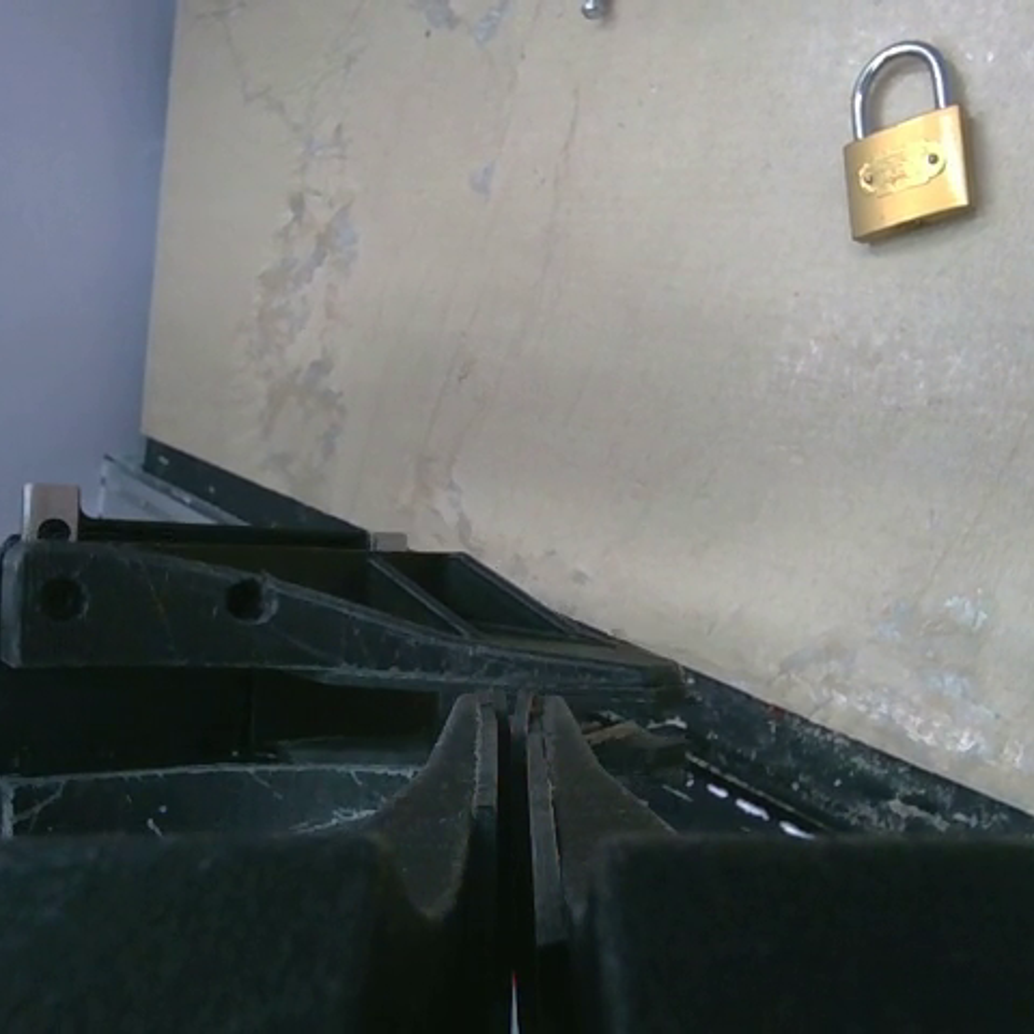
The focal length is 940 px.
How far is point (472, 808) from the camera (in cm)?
9.0
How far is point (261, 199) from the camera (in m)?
0.561
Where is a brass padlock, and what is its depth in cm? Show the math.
Location: (903, 160)
Endpoints: (848, 145), (963, 132)
Apparent size = √((963 − 848)² + (145 − 132)²) = 116 px
Physical size ≈ 3.4 cm
Depth = focal length × physical size ÷ apparent size = 940 × 3.4 ÷ 116 = 27.6 cm
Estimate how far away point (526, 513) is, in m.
0.416
